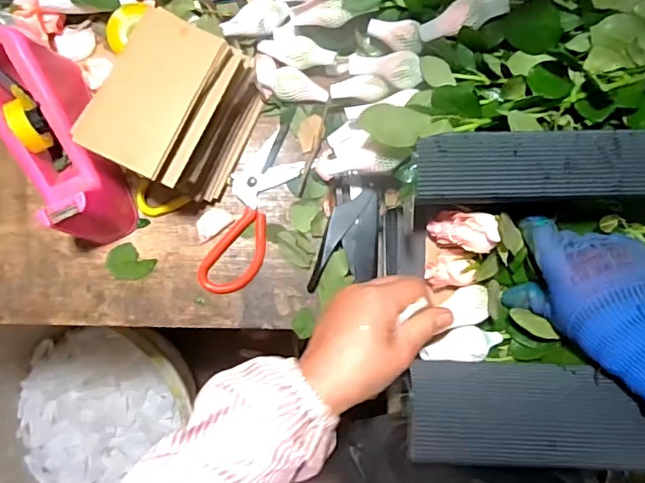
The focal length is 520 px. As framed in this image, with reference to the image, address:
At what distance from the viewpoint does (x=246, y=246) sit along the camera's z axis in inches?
22.43

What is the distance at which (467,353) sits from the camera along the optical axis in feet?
1.457

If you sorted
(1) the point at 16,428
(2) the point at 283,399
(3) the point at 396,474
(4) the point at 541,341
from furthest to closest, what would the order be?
(1) the point at 16,428, (4) the point at 541,341, (3) the point at 396,474, (2) the point at 283,399

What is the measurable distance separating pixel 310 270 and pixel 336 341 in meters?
0.183

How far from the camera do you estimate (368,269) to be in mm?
550

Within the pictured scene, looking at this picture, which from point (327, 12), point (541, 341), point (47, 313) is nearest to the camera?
point (541, 341)

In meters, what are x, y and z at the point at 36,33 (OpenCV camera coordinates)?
(-0.298, -0.216, 0.542)

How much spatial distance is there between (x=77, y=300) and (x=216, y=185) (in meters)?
0.197

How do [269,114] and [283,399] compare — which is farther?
[269,114]

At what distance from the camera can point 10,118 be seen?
0.472m

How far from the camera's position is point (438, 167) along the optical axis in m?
0.388

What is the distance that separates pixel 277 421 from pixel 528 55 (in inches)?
14.84

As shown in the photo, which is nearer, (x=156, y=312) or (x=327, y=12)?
(x=327, y=12)

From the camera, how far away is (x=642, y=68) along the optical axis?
0.466 meters

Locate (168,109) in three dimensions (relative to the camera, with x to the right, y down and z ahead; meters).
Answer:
(-0.136, -0.117, 0.462)

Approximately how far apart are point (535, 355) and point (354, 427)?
0.176 m

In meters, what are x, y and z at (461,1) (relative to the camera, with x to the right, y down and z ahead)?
(0.126, -0.219, 0.474)

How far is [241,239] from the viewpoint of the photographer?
567mm

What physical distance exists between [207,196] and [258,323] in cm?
14.7

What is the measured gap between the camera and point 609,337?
37.6 cm

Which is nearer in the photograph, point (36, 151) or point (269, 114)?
point (36, 151)

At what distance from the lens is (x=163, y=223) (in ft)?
1.857

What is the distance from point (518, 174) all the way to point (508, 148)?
0.021 m
